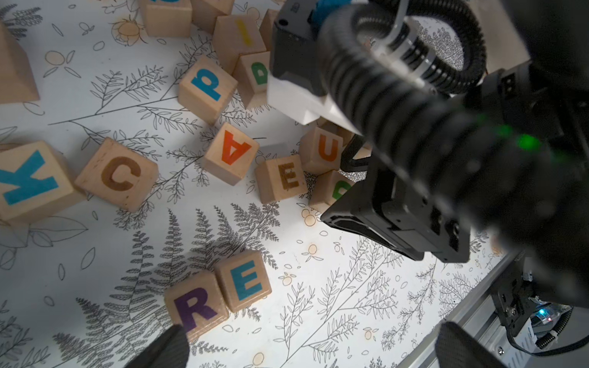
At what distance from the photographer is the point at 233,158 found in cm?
18.5

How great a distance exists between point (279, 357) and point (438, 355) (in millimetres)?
149

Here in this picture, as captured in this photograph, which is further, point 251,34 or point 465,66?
point 251,34

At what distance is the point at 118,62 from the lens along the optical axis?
19.1cm

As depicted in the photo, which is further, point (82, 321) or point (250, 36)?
point (250, 36)

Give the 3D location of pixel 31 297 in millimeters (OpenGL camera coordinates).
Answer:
(-148, -60, -153)

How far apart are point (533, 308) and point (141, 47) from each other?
54.8 cm

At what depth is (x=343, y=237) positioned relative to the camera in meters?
0.248

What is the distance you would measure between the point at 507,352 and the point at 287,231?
35.4cm

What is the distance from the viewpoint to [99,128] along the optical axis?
180 mm

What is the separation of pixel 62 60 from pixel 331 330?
275 mm

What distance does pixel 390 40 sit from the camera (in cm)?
9.8

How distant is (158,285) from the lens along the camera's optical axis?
179mm

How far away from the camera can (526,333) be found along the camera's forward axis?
0.343 metres

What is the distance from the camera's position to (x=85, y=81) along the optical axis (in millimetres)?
181

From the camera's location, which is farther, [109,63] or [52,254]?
[109,63]

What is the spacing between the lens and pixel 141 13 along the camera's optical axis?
0.197 metres

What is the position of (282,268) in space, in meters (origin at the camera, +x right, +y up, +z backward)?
(-0.009, -0.067, -0.217)

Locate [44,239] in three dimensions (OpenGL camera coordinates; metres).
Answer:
(-0.146, -0.031, -0.159)

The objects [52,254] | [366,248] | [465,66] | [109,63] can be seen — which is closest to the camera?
[465,66]

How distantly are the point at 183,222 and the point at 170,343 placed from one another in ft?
0.362

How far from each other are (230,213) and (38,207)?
10.6 centimetres

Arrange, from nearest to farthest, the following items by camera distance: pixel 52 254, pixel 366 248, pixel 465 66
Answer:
1. pixel 465 66
2. pixel 52 254
3. pixel 366 248
